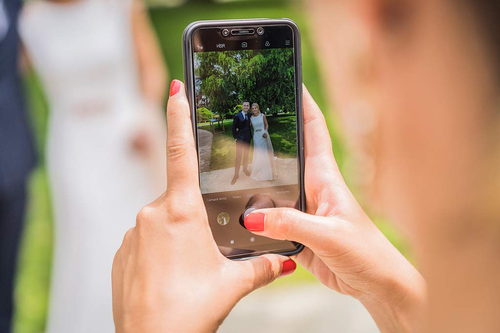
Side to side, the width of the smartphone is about 0.070 m.
